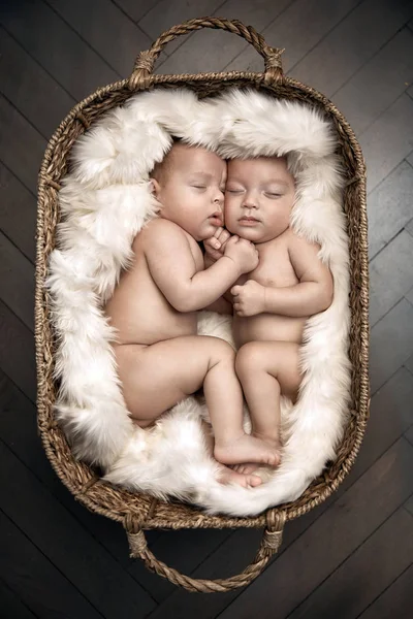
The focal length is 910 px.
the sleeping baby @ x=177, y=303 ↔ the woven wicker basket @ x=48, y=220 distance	0.2 m
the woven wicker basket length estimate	0.8 m
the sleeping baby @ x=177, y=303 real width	0.2 m
